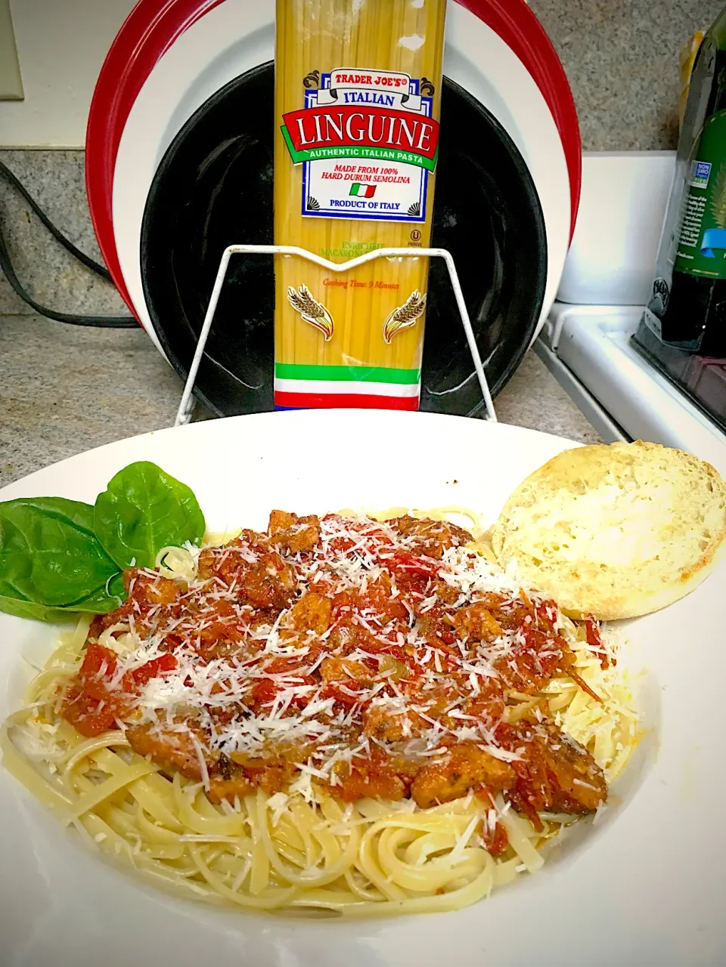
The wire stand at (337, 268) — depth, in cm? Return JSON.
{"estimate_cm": 45.7}
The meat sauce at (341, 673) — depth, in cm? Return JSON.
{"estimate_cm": 36.2}
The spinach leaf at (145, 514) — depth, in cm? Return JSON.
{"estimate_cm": 40.3}
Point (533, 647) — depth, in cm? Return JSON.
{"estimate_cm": 38.0}
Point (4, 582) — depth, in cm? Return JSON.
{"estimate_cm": 37.2}
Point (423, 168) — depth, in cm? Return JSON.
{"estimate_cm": 44.5}
